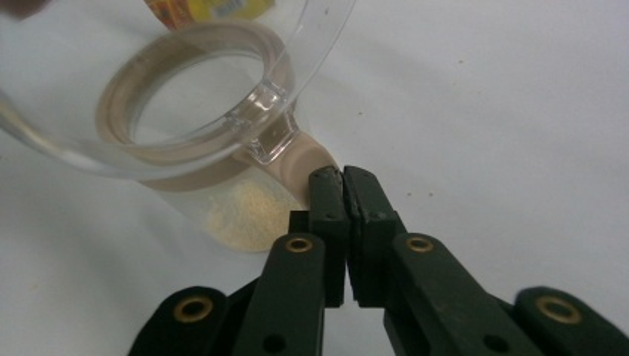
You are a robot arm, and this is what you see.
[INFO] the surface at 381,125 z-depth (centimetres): 21
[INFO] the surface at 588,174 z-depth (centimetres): 16
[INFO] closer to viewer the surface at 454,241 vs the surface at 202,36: surface at 202,36
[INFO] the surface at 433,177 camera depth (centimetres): 18
